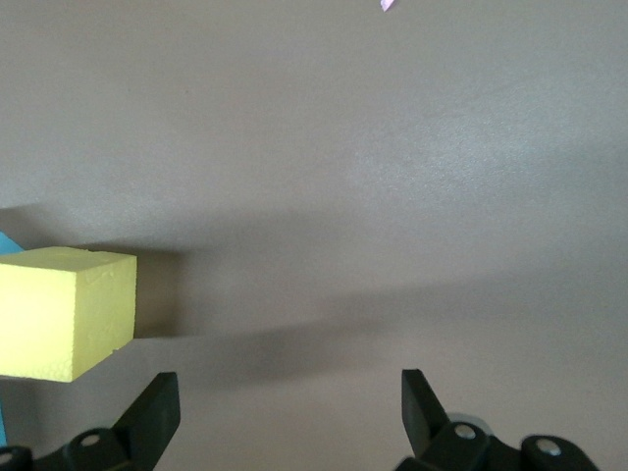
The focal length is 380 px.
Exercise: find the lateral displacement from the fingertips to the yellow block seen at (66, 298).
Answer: left by 11.8 cm
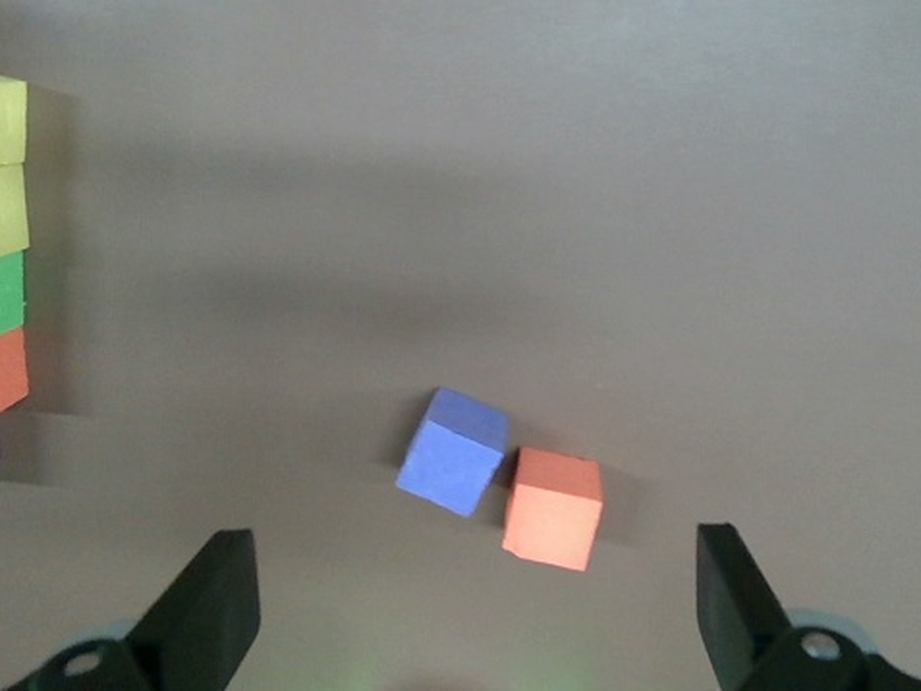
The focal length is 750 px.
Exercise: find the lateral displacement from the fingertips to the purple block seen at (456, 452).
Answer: left by 3.6 cm
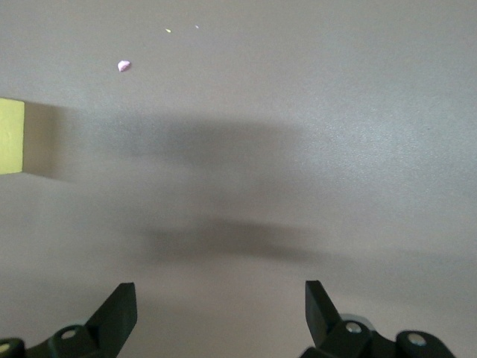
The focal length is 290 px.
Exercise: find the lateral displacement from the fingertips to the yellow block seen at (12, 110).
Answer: left by 18.2 cm
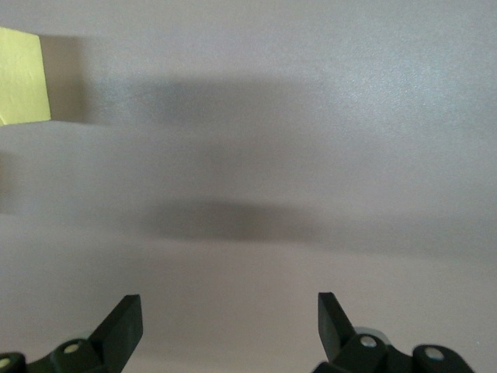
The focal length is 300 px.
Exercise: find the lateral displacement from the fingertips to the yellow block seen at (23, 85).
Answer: left by 15.4 cm
